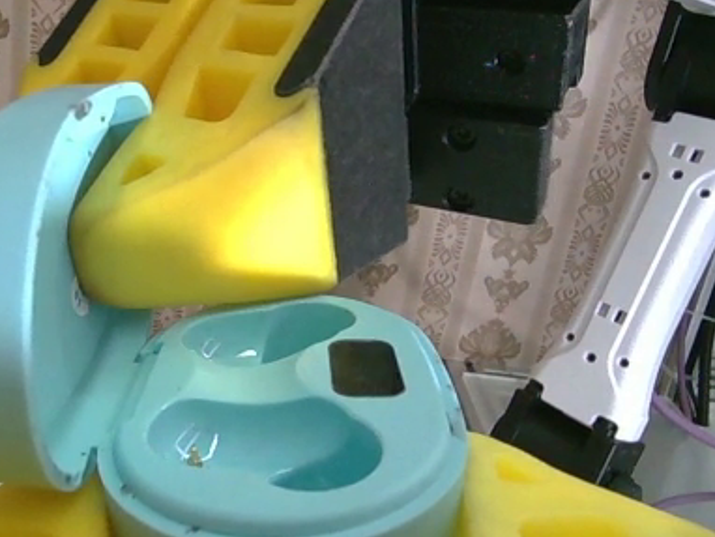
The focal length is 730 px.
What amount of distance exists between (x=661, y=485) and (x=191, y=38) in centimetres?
68.0

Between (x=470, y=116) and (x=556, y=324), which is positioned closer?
(x=470, y=116)

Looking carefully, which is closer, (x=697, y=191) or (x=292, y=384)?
(x=292, y=384)

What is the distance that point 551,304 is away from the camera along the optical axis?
2.663ft

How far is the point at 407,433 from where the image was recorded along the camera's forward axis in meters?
0.075

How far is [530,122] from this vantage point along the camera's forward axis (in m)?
0.143

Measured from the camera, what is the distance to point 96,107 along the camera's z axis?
77 mm

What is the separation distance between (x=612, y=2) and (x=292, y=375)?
2.312 ft

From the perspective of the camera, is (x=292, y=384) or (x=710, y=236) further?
(x=710, y=236)

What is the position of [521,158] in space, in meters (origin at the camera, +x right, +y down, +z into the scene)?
(0.032, -0.022, 0.147)

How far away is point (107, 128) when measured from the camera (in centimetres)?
8.3

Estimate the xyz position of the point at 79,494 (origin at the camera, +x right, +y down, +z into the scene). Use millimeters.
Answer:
(-29, 24, 75)

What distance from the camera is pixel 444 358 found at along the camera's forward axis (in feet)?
2.707

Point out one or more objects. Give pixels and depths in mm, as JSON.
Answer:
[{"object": "open charging case", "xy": [270, 487], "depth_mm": 69}]

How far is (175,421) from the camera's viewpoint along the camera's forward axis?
3.14 inches

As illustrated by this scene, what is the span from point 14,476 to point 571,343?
1.410 feet

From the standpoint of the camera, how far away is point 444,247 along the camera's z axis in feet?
2.539

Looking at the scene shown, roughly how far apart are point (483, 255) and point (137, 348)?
704 millimetres
